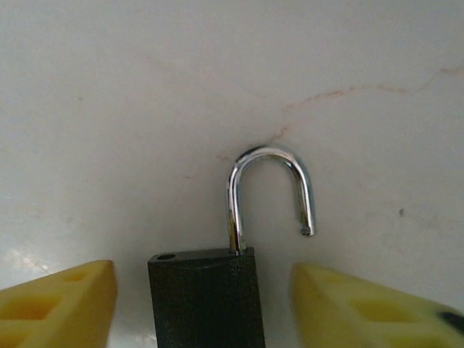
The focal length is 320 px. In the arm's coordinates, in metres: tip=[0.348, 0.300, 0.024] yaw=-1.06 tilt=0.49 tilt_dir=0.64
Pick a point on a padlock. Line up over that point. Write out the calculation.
Padlock: pixel (207, 305)
Spot straight below the gripper: (205, 278)
Gap right in the picture ≈ 0.001 m
Gap up in the picture ≈ -0.005 m
Picture right, in the arm's axes = (cos(yaw), sin(yaw)) = (cos(-1.06), sin(-1.06)) = (0.489, -0.872)
Picture up, in the arm's axes = (-sin(yaw), cos(yaw)) = (0.872, 0.489)
Move = gap right · picture right + gap up · picture up = 0.001 · (0.489, -0.872) + (-0.005) · (0.872, 0.489) = (-0.004, -0.003) m
New position = tip + move = (0.348, 0.300) + (-0.004, -0.003) = (0.344, 0.297) m
Distance to move = √((-0.004)² + (-0.003)²) = 0.005 m
Already lined up (within 0.02 m)? 0.005 < 0.02, so yes
